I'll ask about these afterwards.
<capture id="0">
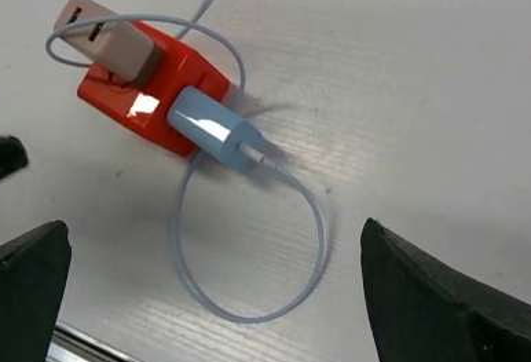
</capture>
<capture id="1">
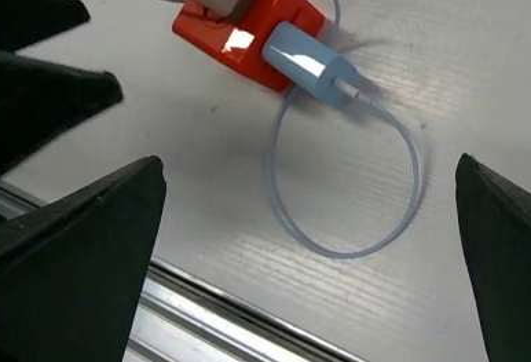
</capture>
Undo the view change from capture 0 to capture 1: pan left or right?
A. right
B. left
A. right
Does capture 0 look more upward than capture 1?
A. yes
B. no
A. yes
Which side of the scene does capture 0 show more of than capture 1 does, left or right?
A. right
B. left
A. right
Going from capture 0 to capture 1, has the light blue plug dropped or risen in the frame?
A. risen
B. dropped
A. risen
